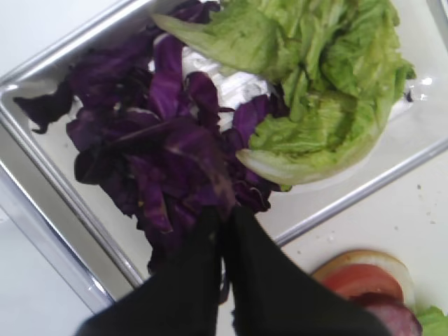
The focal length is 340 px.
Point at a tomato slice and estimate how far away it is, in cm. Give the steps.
Location: (353, 280)
Endpoints: (323, 279), (398, 284)
Apparent size = sqrt((398 - 323)**2 + (284 - 279)**2) = 75 px
True size ~ 4.4 cm
Distance = focal length * true size / apparent size = 340 * 4.4 / 75 = 19.9 cm
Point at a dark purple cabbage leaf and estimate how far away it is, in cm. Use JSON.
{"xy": [143, 132], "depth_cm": 15.6}
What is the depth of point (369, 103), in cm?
18.5
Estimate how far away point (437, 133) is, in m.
0.214
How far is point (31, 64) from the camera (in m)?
0.155
